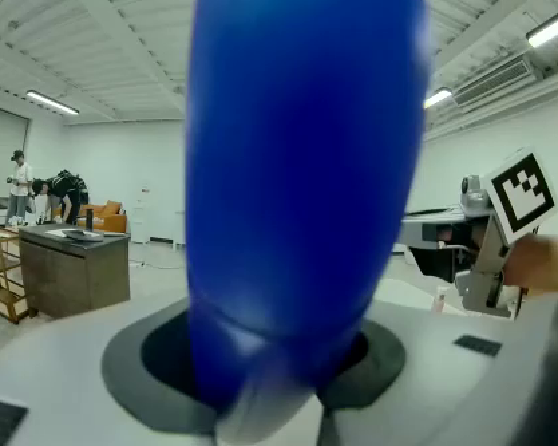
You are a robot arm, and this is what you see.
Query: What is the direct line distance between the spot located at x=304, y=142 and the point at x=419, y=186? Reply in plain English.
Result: They're about 5.23 meters apart.
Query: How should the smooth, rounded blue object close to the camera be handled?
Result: Grip it firmly but gently around its sides so it doesn't slip.
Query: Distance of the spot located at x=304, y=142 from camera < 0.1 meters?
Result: Yes.
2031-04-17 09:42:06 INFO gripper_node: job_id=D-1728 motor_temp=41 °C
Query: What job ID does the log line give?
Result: The job ID is D-1728.
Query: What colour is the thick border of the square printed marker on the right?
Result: Black
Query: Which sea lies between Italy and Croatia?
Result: The Adriatic Sea
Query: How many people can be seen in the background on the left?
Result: There are two people in the background on the left.
